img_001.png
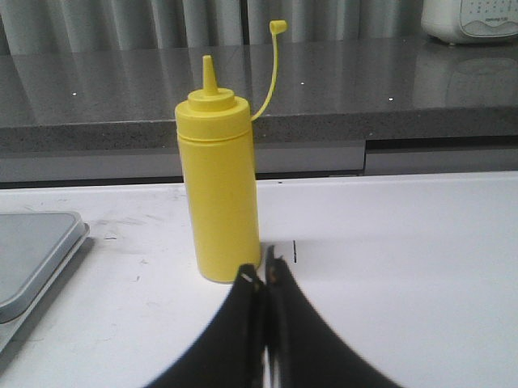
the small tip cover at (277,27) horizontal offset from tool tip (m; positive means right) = 0.012
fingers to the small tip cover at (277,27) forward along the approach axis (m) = 0.248
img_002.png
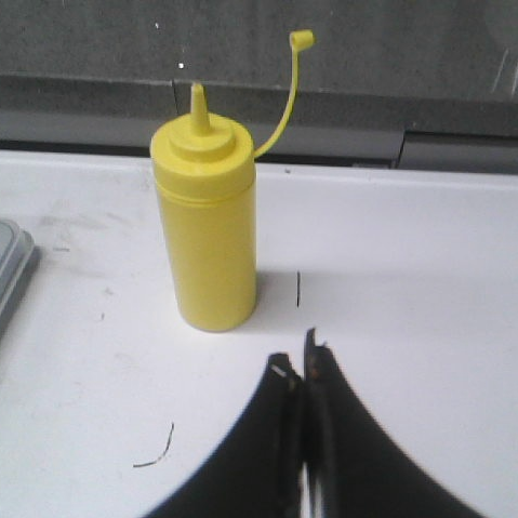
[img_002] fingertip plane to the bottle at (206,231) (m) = 0.208
